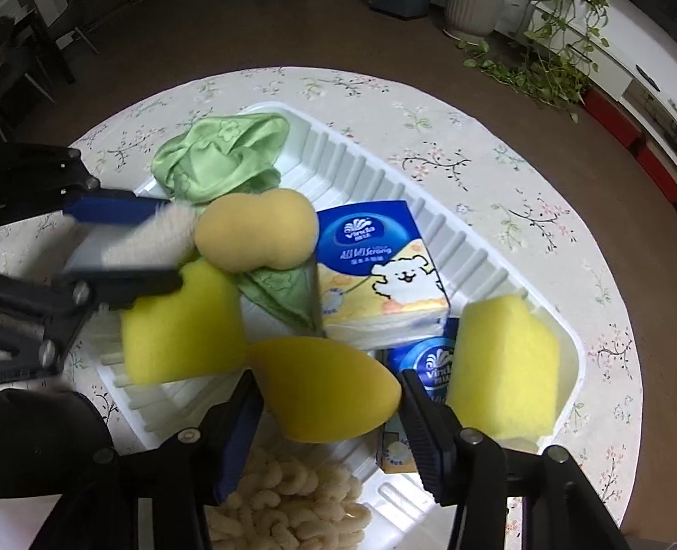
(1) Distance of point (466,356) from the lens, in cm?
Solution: 11.7 cm
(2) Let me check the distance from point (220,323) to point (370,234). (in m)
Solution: 0.080 m
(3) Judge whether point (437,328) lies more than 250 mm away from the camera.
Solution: no
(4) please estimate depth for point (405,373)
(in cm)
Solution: 10.9 cm
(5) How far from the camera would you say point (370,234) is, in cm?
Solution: 14.3 cm
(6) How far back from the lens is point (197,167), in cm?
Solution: 13.4 cm
